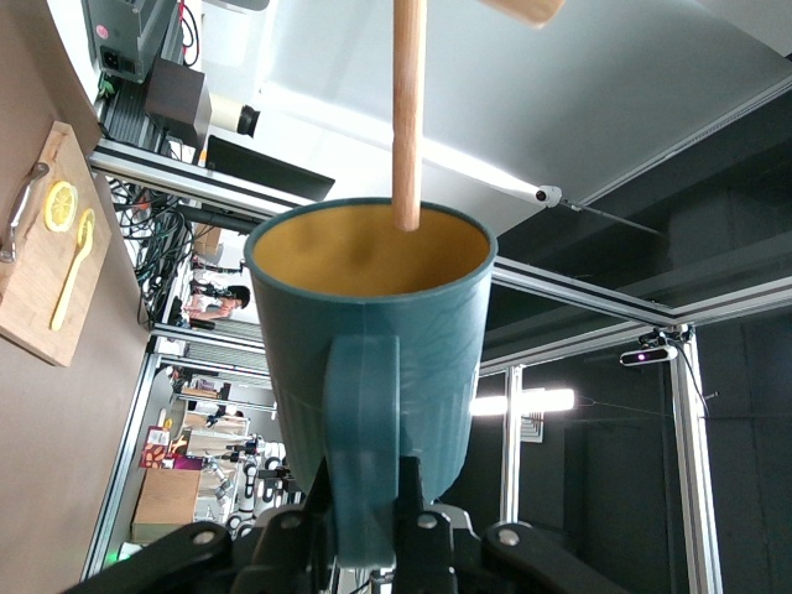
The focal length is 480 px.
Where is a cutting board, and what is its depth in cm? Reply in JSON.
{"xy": [31, 281], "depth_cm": 53.6}
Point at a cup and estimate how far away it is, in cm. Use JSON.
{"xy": [373, 309], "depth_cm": 11.7}
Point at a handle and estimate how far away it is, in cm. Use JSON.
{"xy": [361, 376], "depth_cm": 11.4}
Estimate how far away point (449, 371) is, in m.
0.133
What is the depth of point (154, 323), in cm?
171.7
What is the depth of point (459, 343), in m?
0.131
